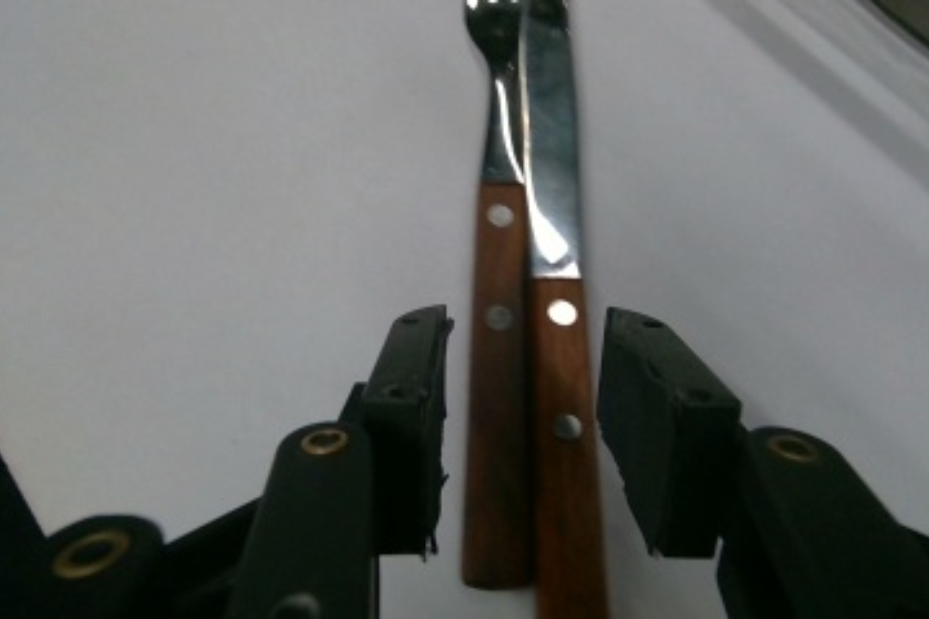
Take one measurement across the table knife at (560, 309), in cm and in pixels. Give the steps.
True size ~ 1.4 cm
Edge pixels: (528, 311), (584, 308)
Size in the image = sqrt((584 - 528)**2 + (311 - 308)**2) = 56 px
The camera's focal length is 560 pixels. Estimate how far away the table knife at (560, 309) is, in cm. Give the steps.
Depth = focal length * true size / size in the image = 560 * 1.4 / 56 = 14.0 cm
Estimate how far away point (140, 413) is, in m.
0.146
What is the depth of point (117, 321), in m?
0.154
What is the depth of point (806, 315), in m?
0.138
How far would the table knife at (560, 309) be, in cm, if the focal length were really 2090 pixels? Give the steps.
Depth = focal length * true size / size in the image = 2090 * 1.4 / 56 = 52.2 cm
